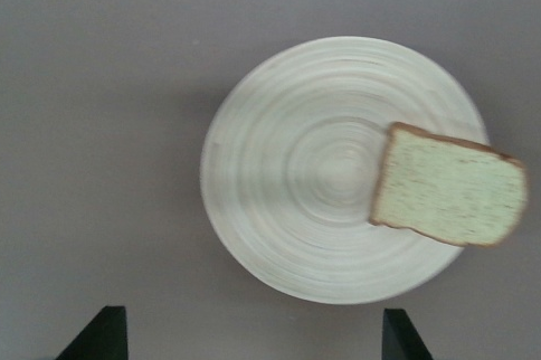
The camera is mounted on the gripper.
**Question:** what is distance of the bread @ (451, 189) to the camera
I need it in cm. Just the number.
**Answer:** 43.6

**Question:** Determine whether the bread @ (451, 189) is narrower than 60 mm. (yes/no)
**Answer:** No.

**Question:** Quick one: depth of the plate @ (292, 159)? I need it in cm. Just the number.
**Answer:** 47.1

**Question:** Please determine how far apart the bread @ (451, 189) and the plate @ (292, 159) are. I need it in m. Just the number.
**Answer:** 0.166

